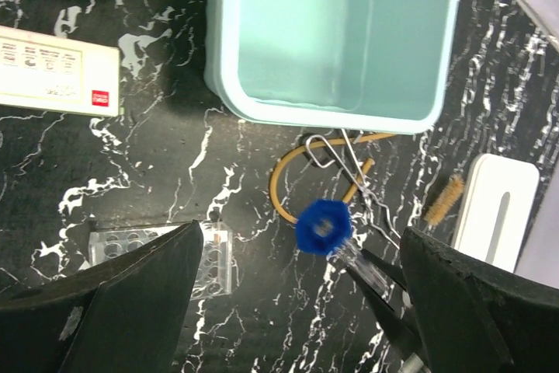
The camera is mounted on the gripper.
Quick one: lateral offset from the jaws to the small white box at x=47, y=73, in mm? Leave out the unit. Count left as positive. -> 195
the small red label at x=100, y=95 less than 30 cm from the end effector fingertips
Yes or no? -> Yes
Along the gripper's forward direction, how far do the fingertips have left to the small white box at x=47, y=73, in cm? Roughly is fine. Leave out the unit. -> 15
